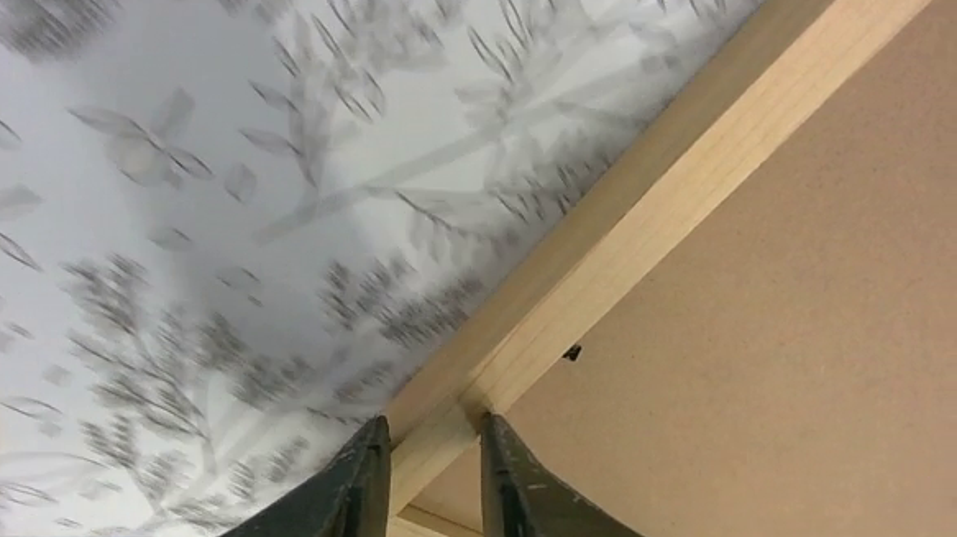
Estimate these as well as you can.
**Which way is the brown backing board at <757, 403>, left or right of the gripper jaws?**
Hmm, right.

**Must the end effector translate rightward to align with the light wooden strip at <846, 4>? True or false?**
true

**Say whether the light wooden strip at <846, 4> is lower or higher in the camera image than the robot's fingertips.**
In the camera image, the light wooden strip at <846, 4> appears higher than the robot's fingertips.

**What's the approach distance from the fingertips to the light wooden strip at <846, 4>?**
I'd say 1.4 in.

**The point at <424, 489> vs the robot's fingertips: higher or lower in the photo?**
In the photo, the point at <424, 489> appears lower than the robot's fingertips.

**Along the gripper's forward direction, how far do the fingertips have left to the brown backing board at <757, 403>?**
Approximately 0.9 in.

